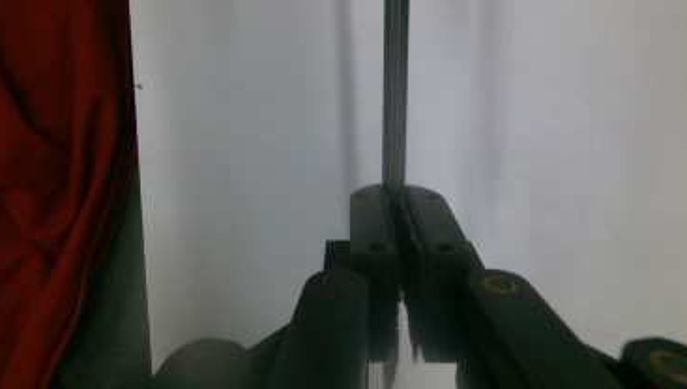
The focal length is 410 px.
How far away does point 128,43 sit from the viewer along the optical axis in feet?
0.693

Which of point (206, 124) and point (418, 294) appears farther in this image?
point (206, 124)

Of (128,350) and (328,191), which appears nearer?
(328,191)

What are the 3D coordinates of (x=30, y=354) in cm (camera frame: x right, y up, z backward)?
(-16.0, -8.2, -21.3)

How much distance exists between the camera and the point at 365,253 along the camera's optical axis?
0.249ft

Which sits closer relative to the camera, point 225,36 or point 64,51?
point 225,36

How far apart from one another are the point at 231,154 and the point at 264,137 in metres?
0.015

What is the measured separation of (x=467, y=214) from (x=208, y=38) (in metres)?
0.123

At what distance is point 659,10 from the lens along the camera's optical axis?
0.477 ft

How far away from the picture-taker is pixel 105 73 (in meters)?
0.203

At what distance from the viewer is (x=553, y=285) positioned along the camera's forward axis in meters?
0.158

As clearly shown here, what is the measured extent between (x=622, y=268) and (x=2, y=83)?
273 millimetres

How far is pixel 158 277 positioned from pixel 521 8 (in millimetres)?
179

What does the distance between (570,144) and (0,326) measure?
0.943 feet

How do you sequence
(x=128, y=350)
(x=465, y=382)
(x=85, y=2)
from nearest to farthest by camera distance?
(x=465, y=382)
(x=85, y=2)
(x=128, y=350)

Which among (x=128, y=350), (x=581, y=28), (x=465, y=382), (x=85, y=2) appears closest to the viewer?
(x=465, y=382)

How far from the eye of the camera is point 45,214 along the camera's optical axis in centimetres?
20.2

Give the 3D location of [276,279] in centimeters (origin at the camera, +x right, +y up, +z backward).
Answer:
(-2.7, -3.5, -16.7)

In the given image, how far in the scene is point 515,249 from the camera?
0.158 m

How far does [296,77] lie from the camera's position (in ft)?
0.522

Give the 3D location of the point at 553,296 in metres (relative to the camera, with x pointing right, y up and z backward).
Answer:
(0.083, -0.041, -0.158)

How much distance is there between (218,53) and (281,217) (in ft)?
0.228

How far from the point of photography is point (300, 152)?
16.2 cm
